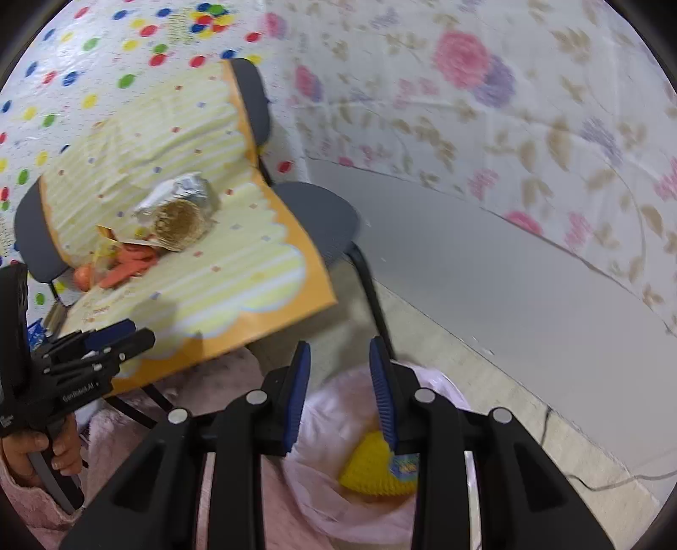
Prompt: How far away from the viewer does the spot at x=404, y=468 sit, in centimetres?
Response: Roughly 32.1 cm.

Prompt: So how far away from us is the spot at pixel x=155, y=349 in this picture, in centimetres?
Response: Roughly 25.0 cm.

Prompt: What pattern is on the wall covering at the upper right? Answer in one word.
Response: Floral

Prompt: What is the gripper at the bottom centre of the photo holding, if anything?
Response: Nothing, its jaws are open

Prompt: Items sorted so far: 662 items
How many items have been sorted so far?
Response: So far, 662 items have been sorted.

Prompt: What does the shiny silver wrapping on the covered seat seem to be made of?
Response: Aluminium foil

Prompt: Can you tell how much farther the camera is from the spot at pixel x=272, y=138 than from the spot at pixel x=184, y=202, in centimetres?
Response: Roughly 39.1 cm.

